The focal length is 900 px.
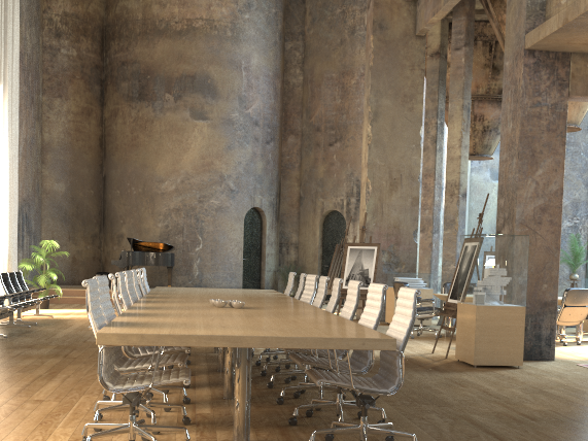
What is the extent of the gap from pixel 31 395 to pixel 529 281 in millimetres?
6545

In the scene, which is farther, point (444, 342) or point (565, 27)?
point (444, 342)

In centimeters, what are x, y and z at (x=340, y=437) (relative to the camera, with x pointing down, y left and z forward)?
(144, -31, 591)

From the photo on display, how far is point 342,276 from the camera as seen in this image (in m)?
16.6

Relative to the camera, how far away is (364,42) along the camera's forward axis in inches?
993

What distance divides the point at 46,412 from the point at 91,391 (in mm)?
1127

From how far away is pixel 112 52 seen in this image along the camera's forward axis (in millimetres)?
25481

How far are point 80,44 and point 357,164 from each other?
8.07 metres

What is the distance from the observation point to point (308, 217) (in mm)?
26044

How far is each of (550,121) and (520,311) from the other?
259 centimetres

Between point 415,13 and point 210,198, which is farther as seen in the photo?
point 210,198

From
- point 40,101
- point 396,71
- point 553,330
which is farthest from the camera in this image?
point 40,101

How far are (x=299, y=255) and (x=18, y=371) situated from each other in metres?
17.8

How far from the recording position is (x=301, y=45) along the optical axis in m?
26.8

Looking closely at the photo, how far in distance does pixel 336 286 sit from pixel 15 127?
1355 centimetres

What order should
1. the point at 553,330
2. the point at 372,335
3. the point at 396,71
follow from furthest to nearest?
1. the point at 396,71
2. the point at 553,330
3. the point at 372,335

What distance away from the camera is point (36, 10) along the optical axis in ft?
76.6

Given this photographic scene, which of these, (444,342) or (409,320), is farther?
(444,342)

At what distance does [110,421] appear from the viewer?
6.24 metres

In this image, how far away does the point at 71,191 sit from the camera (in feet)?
80.9

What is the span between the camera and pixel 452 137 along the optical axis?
17687 mm

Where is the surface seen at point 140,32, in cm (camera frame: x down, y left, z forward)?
(-490, 405, 2478)

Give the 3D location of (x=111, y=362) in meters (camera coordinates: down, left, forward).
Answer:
(0.86, 1.11, 5.44)
